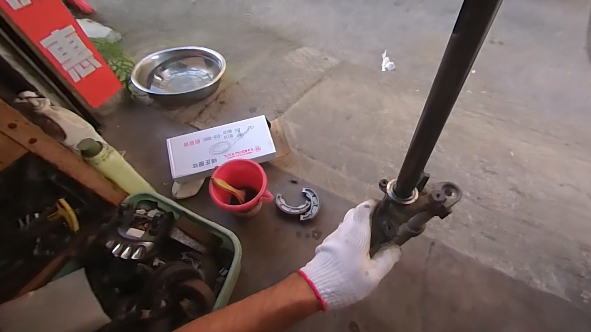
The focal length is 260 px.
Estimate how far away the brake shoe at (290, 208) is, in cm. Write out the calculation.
Opposite edges: (275, 200), (309, 209)
Actual size parallel to the image plane: about 10.5 cm
Size in pixels = sqrt((309 - 275)^2 + (209 - 200)^2) = 35 px
Depth = focal length * actual size / size in pixels = 260 * 10.5 / 35 = 78.0 cm
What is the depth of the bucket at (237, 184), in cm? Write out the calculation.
Opposite edges: (209, 193), (272, 194)
Actual size parallel to the image plane: about 17.8 cm
Size in pixels = sqrt((272 - 209)^2 + (194 - 193)^2) = 63 px
Depth = focal length * actual size / size in pixels = 260 * 17.8 / 63 = 73.5 cm
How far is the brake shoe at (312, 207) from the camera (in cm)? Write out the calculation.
Opposite edges: (308, 187), (305, 220)
Actual size parallel to the image plane: about 9.9 cm
Size in pixels = sqrt((308 - 305)^2 + (220 - 187)^2) = 33 px
Depth = focal length * actual size / size in pixels = 260 * 9.9 / 33 = 78.0 cm
